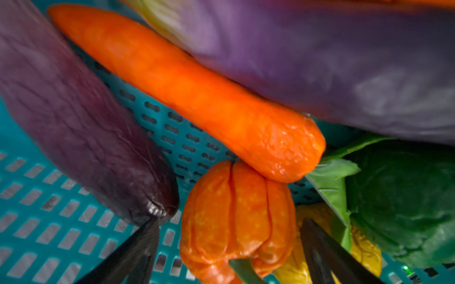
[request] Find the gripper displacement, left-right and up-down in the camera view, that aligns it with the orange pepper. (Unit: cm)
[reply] 0.4 cm right, 2.5 cm up.
